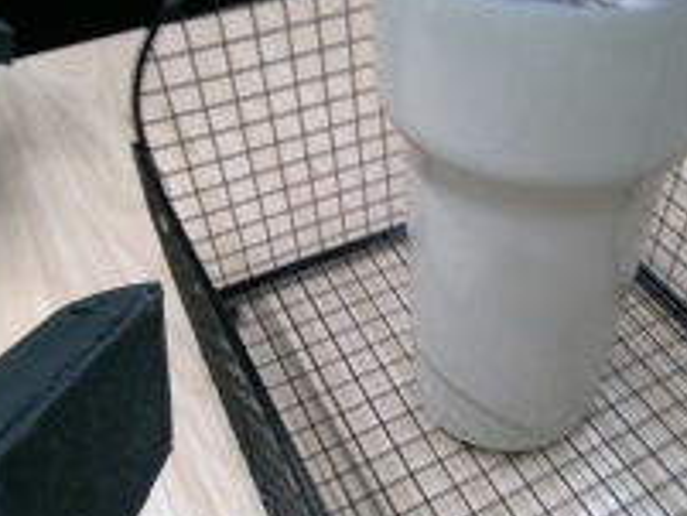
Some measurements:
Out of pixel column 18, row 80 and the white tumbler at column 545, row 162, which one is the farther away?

pixel column 18, row 80

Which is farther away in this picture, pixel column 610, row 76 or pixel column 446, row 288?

pixel column 446, row 288

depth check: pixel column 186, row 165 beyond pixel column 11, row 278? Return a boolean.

true

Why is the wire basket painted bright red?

The wire basket is actually black, not red.

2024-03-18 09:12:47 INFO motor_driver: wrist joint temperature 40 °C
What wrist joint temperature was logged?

40 °C

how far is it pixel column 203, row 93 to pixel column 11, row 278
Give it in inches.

approx. 7 in

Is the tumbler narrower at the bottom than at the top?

Yes, it is.

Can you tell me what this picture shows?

A pale tumbler stands in a black wire mesh basket on a light wood-grain surface, with a dark gripper finger at the lower left.

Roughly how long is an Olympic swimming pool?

50 metres

